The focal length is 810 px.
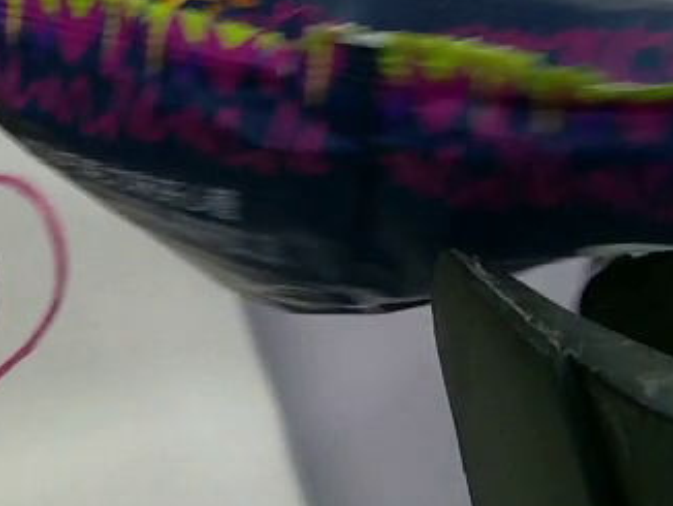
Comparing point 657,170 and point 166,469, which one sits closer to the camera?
point 657,170

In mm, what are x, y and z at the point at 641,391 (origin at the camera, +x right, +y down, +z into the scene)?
(30, 13, 86)

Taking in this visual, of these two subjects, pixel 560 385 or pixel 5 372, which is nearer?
pixel 560 385

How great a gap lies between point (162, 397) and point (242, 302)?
0.224 m

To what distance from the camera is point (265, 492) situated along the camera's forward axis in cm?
89.0

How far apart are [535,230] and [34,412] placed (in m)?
0.624

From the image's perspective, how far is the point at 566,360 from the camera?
0.315 ft

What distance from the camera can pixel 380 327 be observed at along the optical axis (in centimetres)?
95.5

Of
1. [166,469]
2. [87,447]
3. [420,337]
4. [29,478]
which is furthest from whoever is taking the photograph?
[420,337]

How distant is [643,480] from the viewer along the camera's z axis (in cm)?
7.8

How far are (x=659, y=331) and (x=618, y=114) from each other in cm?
30.4

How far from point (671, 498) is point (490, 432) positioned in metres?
0.049

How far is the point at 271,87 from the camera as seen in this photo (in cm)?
12.7

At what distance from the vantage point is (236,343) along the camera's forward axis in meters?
0.957

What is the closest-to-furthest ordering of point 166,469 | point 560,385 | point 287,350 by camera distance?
1. point 560,385
2. point 166,469
3. point 287,350

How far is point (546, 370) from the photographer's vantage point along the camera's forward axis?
0.100 meters

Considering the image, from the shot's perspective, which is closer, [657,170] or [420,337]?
[657,170]

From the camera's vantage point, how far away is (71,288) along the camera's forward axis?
770mm

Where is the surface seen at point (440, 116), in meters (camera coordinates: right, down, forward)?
(0.016, -0.022, 0.129)

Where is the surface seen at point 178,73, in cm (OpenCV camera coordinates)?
(-2.5, -2.9, 12.7)

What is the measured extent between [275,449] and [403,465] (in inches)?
5.61

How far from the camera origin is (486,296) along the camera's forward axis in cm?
12.3

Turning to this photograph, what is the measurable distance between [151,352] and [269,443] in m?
0.188
